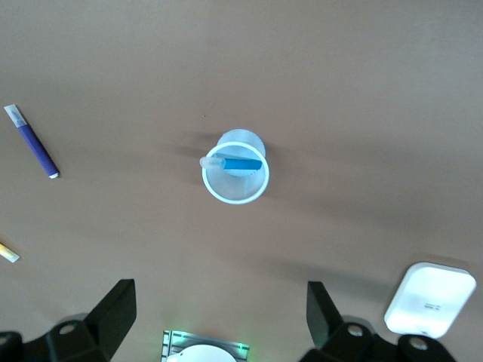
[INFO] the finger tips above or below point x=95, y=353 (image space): Above.
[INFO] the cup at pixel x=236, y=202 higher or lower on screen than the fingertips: Higher.
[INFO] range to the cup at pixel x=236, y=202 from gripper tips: 252mm.
